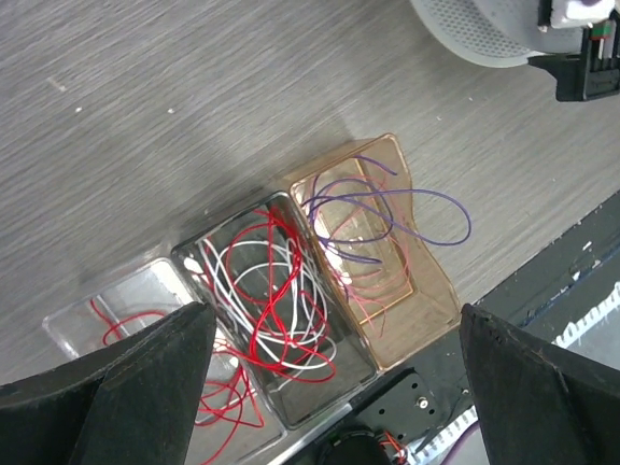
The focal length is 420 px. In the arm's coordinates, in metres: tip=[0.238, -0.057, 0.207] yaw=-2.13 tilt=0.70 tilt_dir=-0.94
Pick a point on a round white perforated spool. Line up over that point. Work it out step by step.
Round white perforated spool: pixel (455, 22)
Where the gripper would land: (263, 230)
Gap right in the picture ~ 0.142 m
Gap up in the picture ~ 0.152 m
Picture right, in the arm's axes = (cos(yaw), sin(yaw)) = (cos(-2.13), sin(-2.13)) = (-0.531, -0.848)
Picture up, in the arm's axes = (-sin(yaw), cos(yaw)) = (0.848, -0.531)
Move = gap right * picture right + gap up * picture up = 0.142 * (-0.531, -0.848) + 0.152 * (0.848, -0.531) = (0.053, -0.201) m
Goal = tip + move = (0.238, -0.057) + (0.053, -0.201) = (0.291, -0.258) m
Length of the move = sqrt(0.053**2 + (-0.201)**2) = 0.208 m
Lined up before moving (within 0.02 m)? 0.208 >= 0.02, so no
